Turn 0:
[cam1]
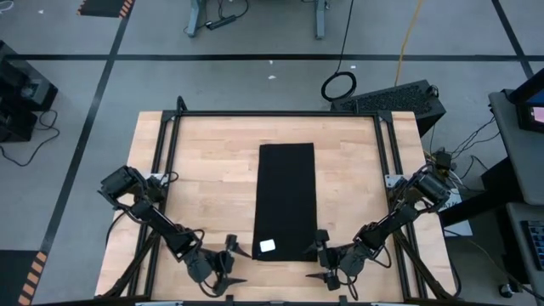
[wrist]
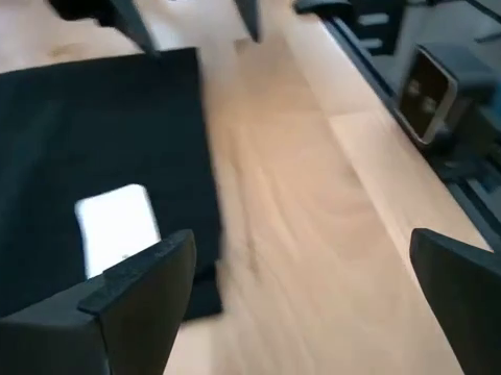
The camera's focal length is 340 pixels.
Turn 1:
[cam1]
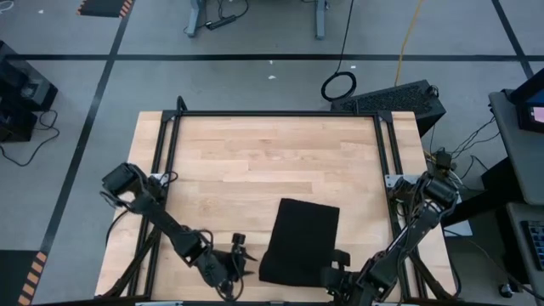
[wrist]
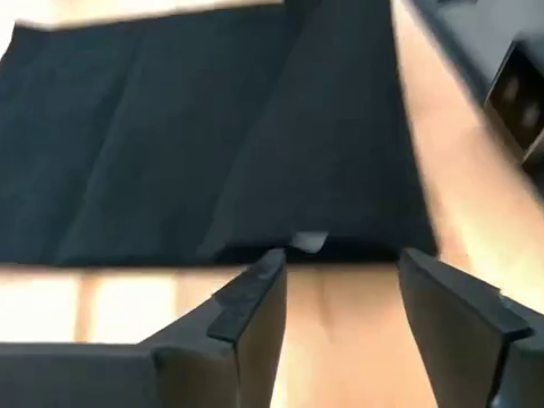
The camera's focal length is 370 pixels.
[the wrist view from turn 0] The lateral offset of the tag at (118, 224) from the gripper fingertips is ninety-five millimetres left.
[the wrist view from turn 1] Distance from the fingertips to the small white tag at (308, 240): fifty-eight millimetres.
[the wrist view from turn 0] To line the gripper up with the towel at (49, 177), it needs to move one hundred fifty-two millimetres left.
